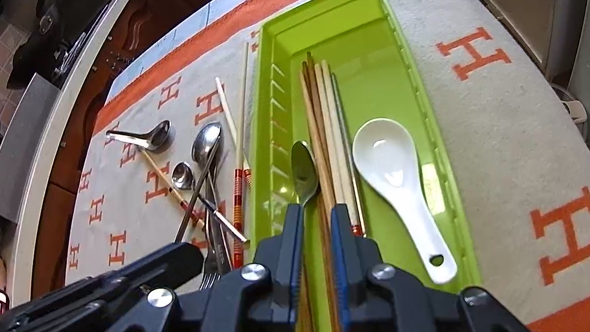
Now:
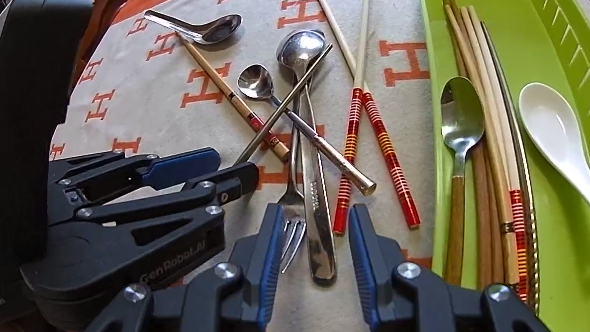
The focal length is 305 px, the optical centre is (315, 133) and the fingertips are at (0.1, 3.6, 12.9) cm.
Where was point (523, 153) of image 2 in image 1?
[357, 193]
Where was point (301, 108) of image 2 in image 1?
[208, 191]
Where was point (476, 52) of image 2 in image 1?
[322, 105]
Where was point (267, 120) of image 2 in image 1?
[188, 206]
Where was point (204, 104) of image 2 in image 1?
[158, 198]
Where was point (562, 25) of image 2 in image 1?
[399, 48]
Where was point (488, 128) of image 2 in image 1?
[323, 178]
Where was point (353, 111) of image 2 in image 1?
[235, 188]
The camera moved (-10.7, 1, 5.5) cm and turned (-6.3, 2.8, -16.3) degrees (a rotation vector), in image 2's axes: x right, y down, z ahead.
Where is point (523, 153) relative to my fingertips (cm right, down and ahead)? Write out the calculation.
Same point in image 1: (357, 193)
Lens distortion: too large to triangulate
Estimated depth ≈ 14.1 cm
Right of the camera ≈ 11.6 cm
Down from the camera ≈ 1.1 cm
Offset = (right, down, depth) - fingertips = (11.6, 1.1, 14.1) - (0.1, 3.6, 12.9) = (11.5, -2.5, 1.2) cm
Would the fingertips close on that exact spot? no
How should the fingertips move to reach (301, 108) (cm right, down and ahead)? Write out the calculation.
Same point in image 1: (208, 191)
Lens distortion: too large to triangulate
Estimated depth ≈ 20.5 cm
Right of the camera = (x - centre x) · depth / focal length = (301 - 315) · 20.5 / 305 = -0.9 cm
Down from the camera = (y - centre y) · depth / focal length = (108 - 133) · 20.5 / 305 = -1.7 cm
Offset = (right, down, depth) - fingertips = (-0.9, -1.7, 20.5) - (0.1, 3.6, 12.9) = (-1.0, -5.3, 7.6) cm
Would the fingertips close on that exact spot? no
